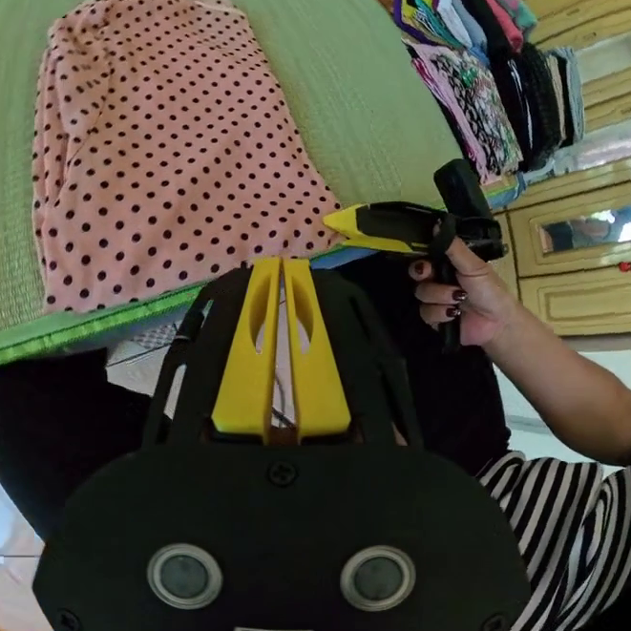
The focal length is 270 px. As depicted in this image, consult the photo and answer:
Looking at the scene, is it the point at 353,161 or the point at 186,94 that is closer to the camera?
the point at 186,94

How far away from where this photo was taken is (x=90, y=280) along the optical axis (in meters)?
0.195

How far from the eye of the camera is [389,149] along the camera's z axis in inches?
19.47

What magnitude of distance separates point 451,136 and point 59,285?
41.03 inches

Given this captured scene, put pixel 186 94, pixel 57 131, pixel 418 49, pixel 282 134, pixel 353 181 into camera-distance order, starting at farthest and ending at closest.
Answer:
pixel 418 49, pixel 353 181, pixel 282 134, pixel 186 94, pixel 57 131

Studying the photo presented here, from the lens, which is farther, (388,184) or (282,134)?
(388,184)

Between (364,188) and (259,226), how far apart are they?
0.795 ft

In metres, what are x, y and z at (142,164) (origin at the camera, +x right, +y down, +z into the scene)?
(-0.180, -0.154, 0.215)

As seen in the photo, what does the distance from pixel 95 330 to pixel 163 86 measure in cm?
30.7

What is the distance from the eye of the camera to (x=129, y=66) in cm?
18.6

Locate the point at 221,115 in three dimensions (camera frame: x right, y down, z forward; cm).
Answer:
(-11.5, -25.2, 26.6)

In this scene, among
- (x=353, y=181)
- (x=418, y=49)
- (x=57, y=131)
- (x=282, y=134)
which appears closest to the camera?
(x=57, y=131)

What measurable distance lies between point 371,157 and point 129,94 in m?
0.426

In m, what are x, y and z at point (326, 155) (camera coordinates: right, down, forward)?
(0.023, -0.260, 0.392)

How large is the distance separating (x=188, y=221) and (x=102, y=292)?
0.115 m

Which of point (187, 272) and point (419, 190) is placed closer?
point (187, 272)

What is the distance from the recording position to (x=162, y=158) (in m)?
0.228

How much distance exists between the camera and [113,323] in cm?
23.9

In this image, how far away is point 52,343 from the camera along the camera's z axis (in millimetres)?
202

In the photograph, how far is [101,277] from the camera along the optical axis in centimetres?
20.5

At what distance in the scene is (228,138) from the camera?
10.76 inches

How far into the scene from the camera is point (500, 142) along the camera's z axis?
0.661 m

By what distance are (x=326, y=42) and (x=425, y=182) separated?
0.411m
